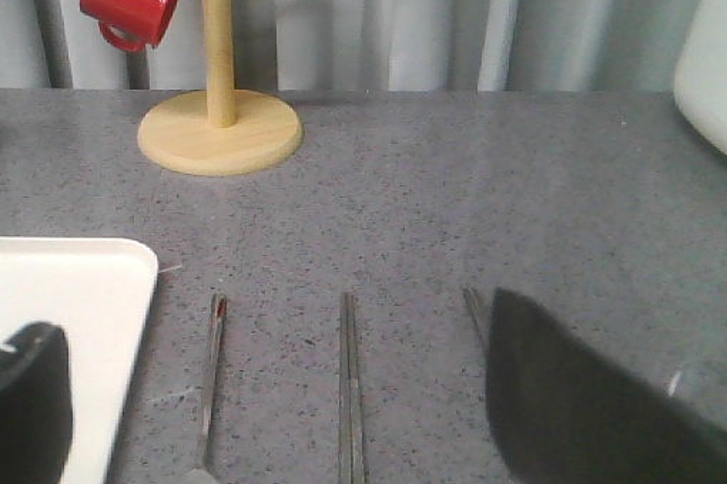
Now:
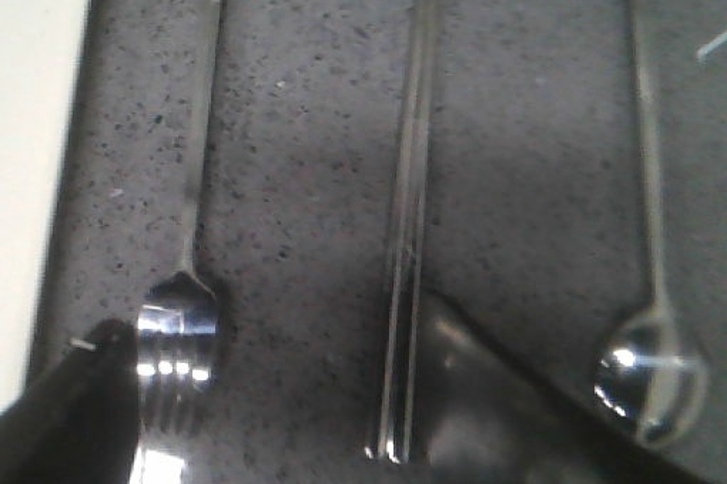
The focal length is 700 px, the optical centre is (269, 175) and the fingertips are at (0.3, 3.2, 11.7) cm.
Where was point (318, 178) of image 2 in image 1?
[289, 422]
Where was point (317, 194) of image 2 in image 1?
[289, 431]
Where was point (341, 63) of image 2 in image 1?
[298, 358]
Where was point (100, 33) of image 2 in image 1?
[146, 357]
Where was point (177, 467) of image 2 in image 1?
out of view
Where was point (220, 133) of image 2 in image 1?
[222, 402]
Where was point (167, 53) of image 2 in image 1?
[187, 362]
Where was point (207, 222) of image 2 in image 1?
[214, 454]
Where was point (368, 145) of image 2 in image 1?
[320, 400]
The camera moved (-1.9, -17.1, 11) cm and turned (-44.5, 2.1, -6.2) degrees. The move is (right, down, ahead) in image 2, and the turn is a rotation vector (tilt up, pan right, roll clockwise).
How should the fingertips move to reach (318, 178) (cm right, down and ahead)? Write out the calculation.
In image 1: (289, 422)
Lens distortion: small
Without the rotation = (289, 422) rotated by (44.5, -2.1, 6.2) degrees = (266, -152)
Parallax in y = -152 - 178 = -330 px
Pixels from centre = -152 - 175 = -327 px
Depth = (focal length * move down - pixels from centre * move ahead) / parallax = (700 * (-17.1) - (-327) * 11) / (-330) = (-11970 - (-3597)) / (-330) = -8373 / (-330) = 25.4 cm
Right of the camera = (x - centre x) * depth / focal length = (318 - 269) * 25.4 / 700 = 1.8 cm
Down from the camera = (y - centre y) * depth / focal length = (178 - 175) * 25.4 / 700 = 0.1 cm
Offset = (right, down, depth) - fingertips = (1.8, 0.1, 25.4) - (0.3, 3.2, 11.7) = (1.5, -3.1, 13.7) cm
Is that point where the fingertips would close? no
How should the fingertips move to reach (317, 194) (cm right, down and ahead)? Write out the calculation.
In image 1: (289, 431)
Lens distortion: small
Without the rotation = (289, 431) rotated by (44.5, -2.1, 6.2) degrees = (265, -142)
Parallax in y = -142 - 194 = -336 px
Pixels from centre = -142 - 175 = -317 px
Depth = (focal length * move down - pixels from centre * move ahead) / parallax = (700 * (-17.1) - (-317) * 11) / (-336) = (-11970 - (-3487)) / (-336) = -8483 / (-336) = 25.2 cm
Right of the camera = (x - centre x) * depth / focal length = (317 - 269) * 25.2 / 700 = 1.7 cm
Down from the camera = (y - centre y) * depth / focal length = (194 - 175) * 25.2 / 700 = 0.7 cm
Offset = (right, down, depth) - fingertips = (1.7, 0.7, 25.2) - (0.3, 3.2, 11.7) = (1.4, -2.5, 13.5) cm
Is that point where the fingertips would close? no
